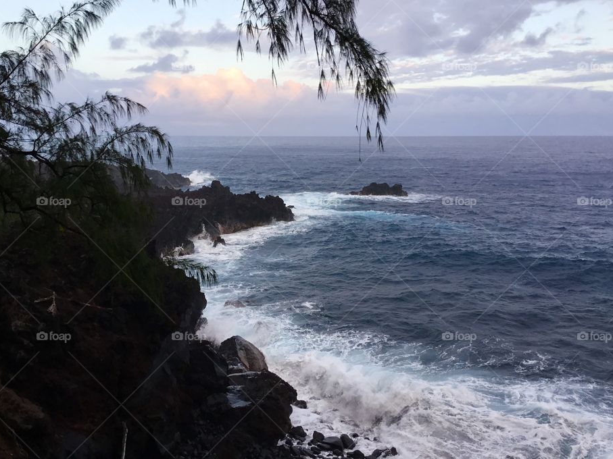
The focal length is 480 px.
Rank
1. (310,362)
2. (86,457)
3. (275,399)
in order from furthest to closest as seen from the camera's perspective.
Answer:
(310,362), (275,399), (86,457)

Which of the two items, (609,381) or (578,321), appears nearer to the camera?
(609,381)

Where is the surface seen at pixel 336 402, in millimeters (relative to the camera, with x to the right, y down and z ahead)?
(987, 5746, 16054)

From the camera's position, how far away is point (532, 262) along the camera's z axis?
30465mm

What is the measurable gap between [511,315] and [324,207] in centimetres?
3031

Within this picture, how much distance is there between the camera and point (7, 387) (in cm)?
929

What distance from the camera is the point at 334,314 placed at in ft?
74.6

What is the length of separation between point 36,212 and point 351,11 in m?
5.22

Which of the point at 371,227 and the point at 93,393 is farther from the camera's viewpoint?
the point at 371,227

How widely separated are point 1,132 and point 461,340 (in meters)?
18.0

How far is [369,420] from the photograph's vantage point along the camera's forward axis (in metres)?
15.1

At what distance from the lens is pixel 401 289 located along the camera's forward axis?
26.2 m

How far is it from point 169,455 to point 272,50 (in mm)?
10069

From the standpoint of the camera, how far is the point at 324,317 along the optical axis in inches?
880

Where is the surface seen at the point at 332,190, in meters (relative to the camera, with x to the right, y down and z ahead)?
(3.36, -5.16, 63.25)

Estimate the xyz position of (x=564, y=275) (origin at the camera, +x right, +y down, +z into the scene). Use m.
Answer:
(14.90, 2.68, 27.91)

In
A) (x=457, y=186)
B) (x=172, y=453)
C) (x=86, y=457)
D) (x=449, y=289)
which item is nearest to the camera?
(x=86, y=457)

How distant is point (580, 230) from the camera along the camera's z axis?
130 ft

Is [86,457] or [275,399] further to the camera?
[275,399]

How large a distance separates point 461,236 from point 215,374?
2720 cm

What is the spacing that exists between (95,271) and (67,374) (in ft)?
7.65

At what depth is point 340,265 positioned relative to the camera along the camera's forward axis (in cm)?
3068

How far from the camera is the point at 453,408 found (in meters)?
15.0
